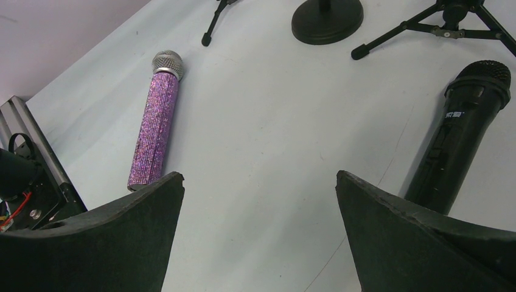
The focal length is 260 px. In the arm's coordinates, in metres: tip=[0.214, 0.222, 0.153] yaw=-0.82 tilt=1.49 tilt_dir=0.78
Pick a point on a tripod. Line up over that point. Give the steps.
Tripod: pixel (452, 16)
Where the gripper would land: (302, 240)
Gap right in the image ≈ 0.193 m
Gap up in the image ≈ 0.204 m
Image right, in the arm's axes = (cos(yaw), sin(yaw)) = (cos(-0.82), sin(-0.82)) = (0.682, -0.731)
Image up, in the arm's axes = (-sin(yaw), cos(yaw)) = (0.731, 0.682)
Move = gap right × image right + gap up × image up = 0.193 × (0.682, -0.731) + 0.204 × (0.731, 0.682) = (0.281, -0.002) m
Goal = tip + move = (0.214, 0.222) + (0.281, -0.002) = (0.495, 0.220) m
Distance to move = √(0.281² + (-0.002)²) = 0.281 m
Lined up before the move (within 0.02 m)? 0.281 ≥ 0.02, so no
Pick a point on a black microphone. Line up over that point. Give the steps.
Black microphone: pixel (477, 95)
Where the gripper would land: (302, 240)
Gap right in the image ≈ 0.178 m
Gap up in the image ≈ 0.102 m
Image right, in the arm's axes = (cos(yaw), sin(yaw)) = (cos(-0.82), sin(-0.82)) = (0.682, -0.731)
Image up, in the arm's axes = (-sin(yaw), cos(yaw)) = (0.731, 0.682)
Move = gap right × image right + gap up × image up = 0.178 × (0.682, -0.731) + 0.102 × (0.731, 0.682) = (0.196, -0.061) m
Goal = tip + move = (0.214, 0.222) + (0.196, -0.061) = (0.410, 0.161) m
Distance to move = √(0.196² + (-0.061)²) = 0.205 m
Lined up before the move (within 0.02 m)? 0.205 ≥ 0.02, so no
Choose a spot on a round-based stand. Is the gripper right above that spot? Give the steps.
Round-based stand: pixel (327, 19)
Where the gripper would land: (302, 240)
Gap right in the image ≈ 0.071 m
Gap up in the image ≈ 0.310 m
Image right, in the arm's axes = (cos(yaw), sin(yaw)) = (cos(-0.82), sin(-0.82)) = (0.682, -0.731)
Image up, in the arm's axes = (-sin(yaw), cos(yaw)) = (0.731, 0.682)
Move = gap right × image right + gap up × image up = 0.071 × (0.682, -0.731) + 0.310 × (0.731, 0.682) = (0.275, 0.160) m
Goal = tip + move = (0.214, 0.222) + (0.275, 0.160) = (0.489, 0.382) m
Distance to move = √(0.275² + 0.160²) = 0.318 m
Lined up (within 0.02 m)? 0.318 ≥ 0.02, so no
